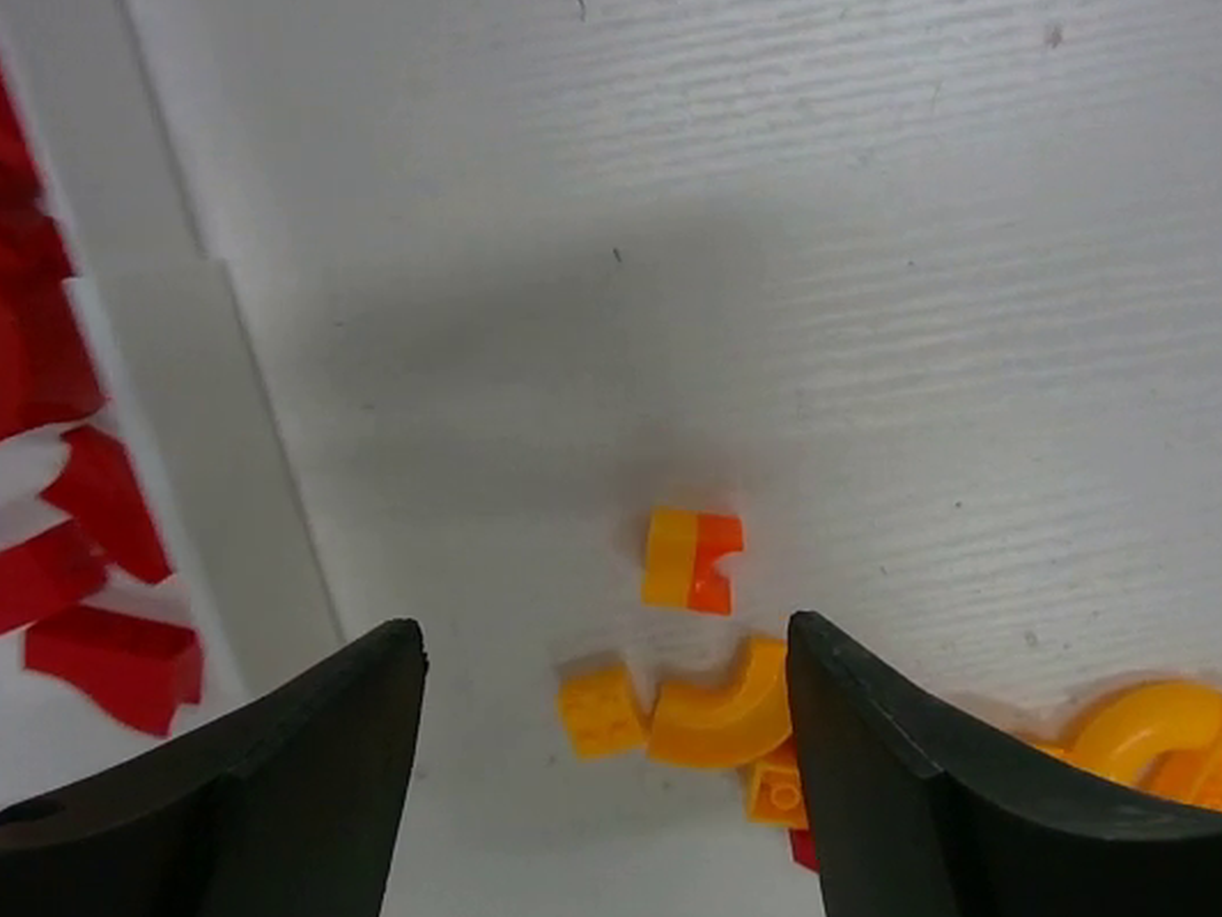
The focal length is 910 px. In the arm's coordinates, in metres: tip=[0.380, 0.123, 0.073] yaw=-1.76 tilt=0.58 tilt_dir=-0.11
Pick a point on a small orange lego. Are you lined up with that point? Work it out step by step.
Small orange lego: pixel (602, 718)
Where the gripper would land: (626, 538)
Gap right in the picture ≈ -0.005 m
Gap up in the picture ≈ -0.041 m
Picture right, in the arm's axes = (cos(yaw), sin(yaw)) = (cos(-1.76), sin(-1.76)) = (-0.188, -0.982)
Picture up, in the arm's axes = (-sin(yaw), cos(yaw)) = (0.982, -0.188)
Move = gap right * picture right + gap up * picture up = -0.005 * (-0.188, -0.982) + (-0.041) * (0.982, -0.188) = (-0.039, 0.013) m
New position = tip + move = (0.380, 0.123) + (-0.039, 0.013) = (0.341, 0.136) m
Length of the move = sqrt((-0.039)^2 + 0.013^2) = 0.041 m
Lined up (within 0.02 m)? 0.041 >= 0.02, so no
